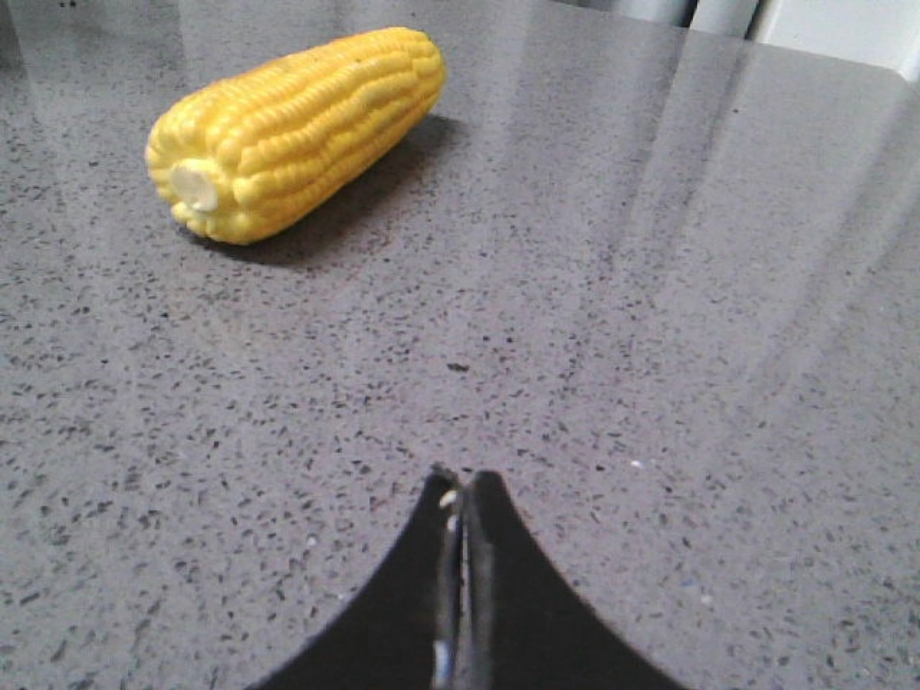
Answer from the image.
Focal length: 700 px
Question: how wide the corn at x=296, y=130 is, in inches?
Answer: 1.9

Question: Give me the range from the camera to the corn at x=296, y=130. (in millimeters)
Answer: 224

